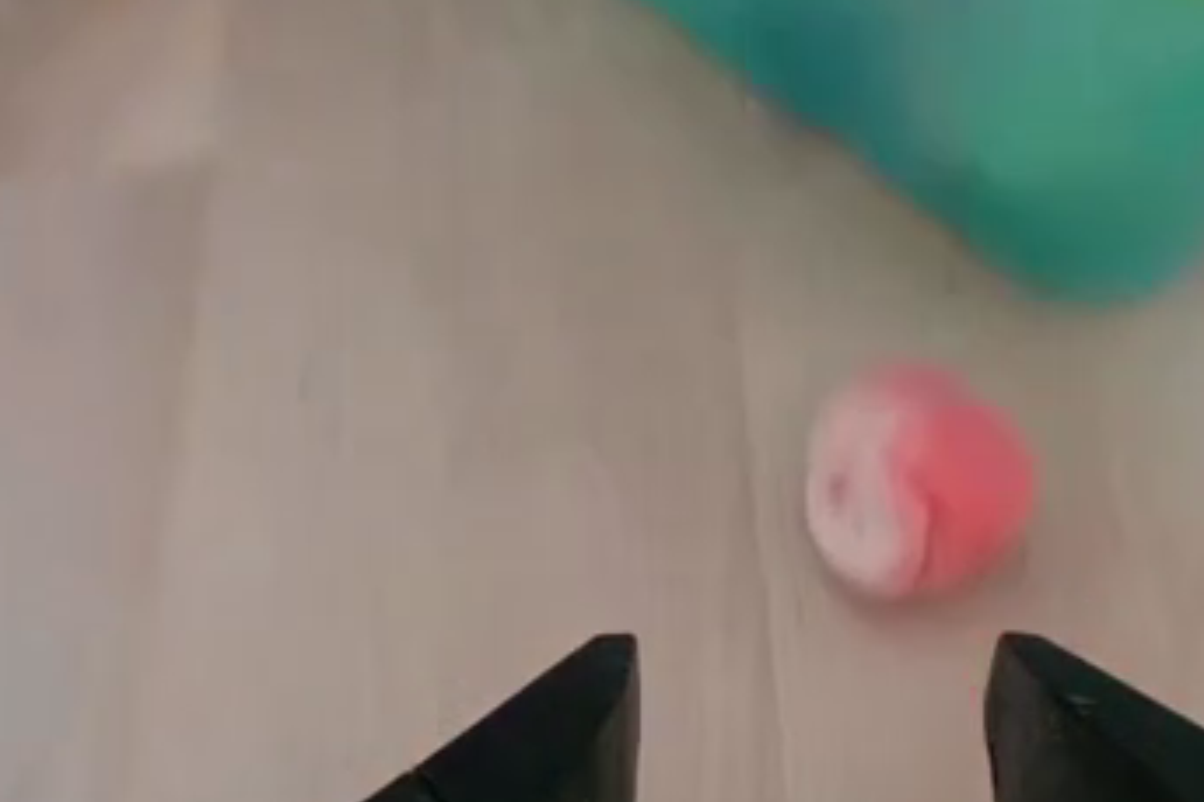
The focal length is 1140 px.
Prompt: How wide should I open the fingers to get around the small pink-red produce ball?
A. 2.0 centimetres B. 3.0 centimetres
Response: B

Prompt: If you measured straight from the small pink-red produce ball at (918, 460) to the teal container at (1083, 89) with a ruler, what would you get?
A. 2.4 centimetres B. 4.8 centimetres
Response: B

